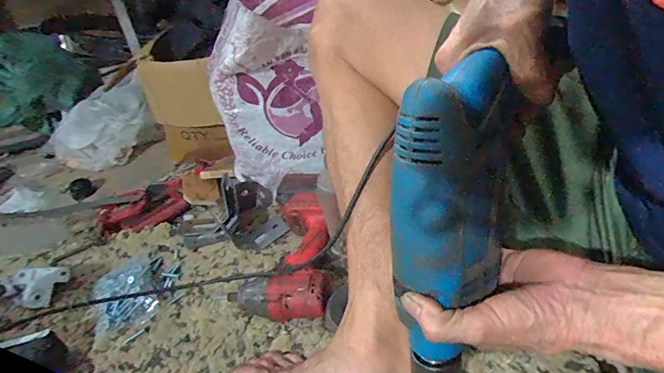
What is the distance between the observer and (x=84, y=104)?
1.116 metres

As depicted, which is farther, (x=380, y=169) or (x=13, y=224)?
(x=13, y=224)

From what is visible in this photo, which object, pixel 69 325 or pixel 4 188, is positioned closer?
pixel 69 325

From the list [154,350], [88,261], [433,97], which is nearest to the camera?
[433,97]

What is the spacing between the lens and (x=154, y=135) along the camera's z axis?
1.156m

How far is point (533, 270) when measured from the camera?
28.9cm

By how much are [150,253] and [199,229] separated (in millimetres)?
92

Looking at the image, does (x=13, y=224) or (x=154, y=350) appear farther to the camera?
(x=13, y=224)

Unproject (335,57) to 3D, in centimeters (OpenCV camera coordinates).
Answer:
(0.4, -14.8, 46.9)

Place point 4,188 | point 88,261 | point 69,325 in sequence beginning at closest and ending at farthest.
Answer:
1. point 69,325
2. point 88,261
3. point 4,188

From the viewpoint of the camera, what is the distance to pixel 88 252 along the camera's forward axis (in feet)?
2.437

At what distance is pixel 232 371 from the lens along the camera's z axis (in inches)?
19.86

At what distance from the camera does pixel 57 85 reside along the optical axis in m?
1.247

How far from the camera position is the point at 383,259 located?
0.424 metres

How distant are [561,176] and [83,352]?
2.068 feet

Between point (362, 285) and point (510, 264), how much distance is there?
16.1cm

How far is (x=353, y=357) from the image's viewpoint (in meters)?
0.406

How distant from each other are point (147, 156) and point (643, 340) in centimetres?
114.5

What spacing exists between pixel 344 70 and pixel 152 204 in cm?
61.0

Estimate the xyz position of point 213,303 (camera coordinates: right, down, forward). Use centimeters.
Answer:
(-17.4, 17.2, 60.2)

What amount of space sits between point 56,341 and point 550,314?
24.70 inches

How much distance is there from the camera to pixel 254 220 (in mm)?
745

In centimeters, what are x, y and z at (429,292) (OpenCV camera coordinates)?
(6.8, 7.3, 28.3)
